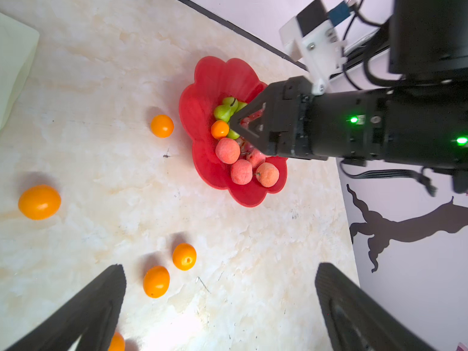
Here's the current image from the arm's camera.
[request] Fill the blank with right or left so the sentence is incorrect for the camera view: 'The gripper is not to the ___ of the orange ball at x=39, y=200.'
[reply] right
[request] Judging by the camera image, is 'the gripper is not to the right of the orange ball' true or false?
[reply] false
